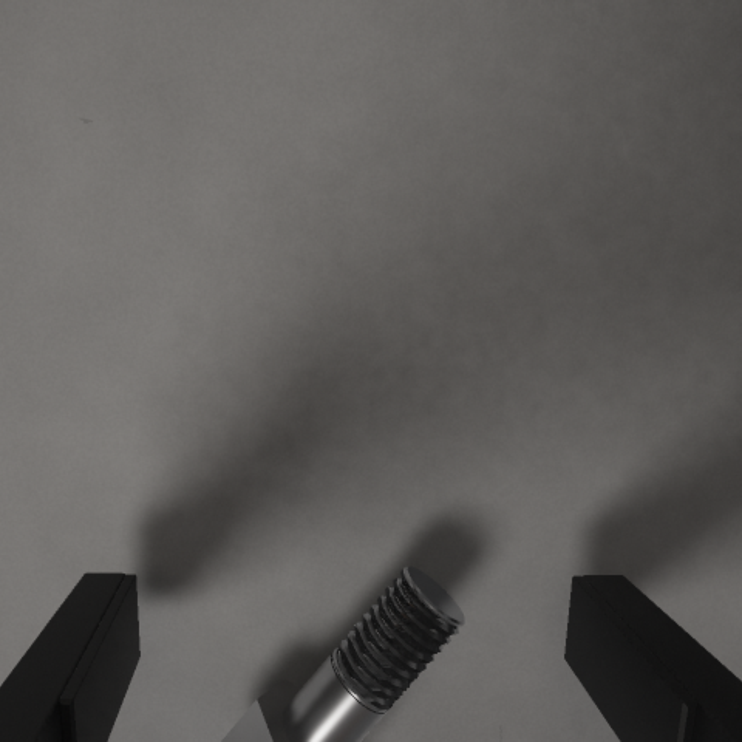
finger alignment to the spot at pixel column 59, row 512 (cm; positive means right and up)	-6, 2
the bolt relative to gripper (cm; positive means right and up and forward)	0, -1, 0
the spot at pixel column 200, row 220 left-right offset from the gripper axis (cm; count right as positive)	-3
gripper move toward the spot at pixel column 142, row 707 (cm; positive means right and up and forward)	-5, -3, 1
